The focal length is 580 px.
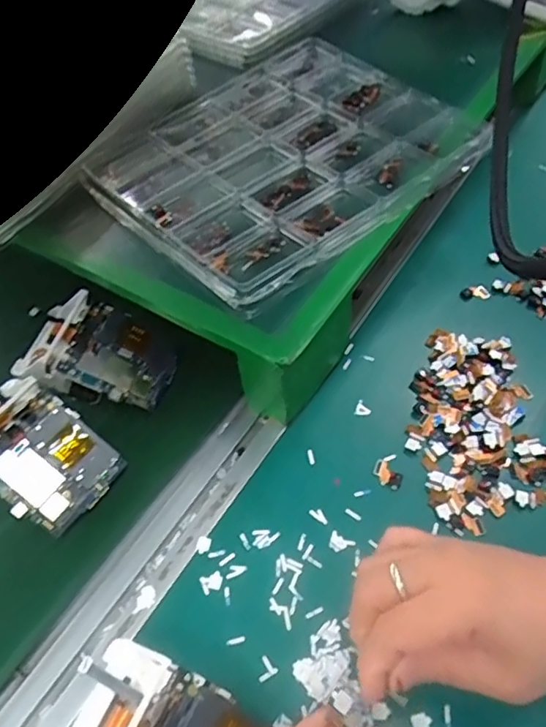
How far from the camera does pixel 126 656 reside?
320 mm

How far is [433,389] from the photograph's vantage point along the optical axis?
0.45 meters

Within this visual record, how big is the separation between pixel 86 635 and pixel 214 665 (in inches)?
3.42

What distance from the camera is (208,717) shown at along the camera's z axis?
0.30m

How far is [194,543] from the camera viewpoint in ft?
1.28

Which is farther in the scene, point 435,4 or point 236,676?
point 435,4

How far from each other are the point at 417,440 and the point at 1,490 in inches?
11.39

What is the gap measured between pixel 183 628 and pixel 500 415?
0.864 ft

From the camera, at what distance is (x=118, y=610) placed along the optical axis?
0.38m

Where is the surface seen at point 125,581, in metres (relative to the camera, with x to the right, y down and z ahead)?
(-0.098, 0.145, 0.388)

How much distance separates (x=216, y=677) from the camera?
34.2 cm

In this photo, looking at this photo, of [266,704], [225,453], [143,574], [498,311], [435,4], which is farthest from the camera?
[435,4]

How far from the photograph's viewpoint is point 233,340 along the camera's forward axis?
0.39 m

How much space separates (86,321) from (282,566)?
0.782 feet

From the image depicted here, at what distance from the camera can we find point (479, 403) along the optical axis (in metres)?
0.44

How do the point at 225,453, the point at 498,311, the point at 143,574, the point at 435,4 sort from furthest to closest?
the point at 435,4, the point at 498,311, the point at 225,453, the point at 143,574

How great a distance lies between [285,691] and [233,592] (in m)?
0.07

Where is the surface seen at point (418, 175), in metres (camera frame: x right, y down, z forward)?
(0.116, -0.150, 0.467)

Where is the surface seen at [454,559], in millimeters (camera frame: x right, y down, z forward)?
(85, 92, 272)

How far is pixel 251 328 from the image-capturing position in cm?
38.9

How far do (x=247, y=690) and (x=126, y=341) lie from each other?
0.864ft

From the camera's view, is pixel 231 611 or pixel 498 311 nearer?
pixel 231 611

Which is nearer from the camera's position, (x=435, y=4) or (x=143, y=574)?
(x=143, y=574)
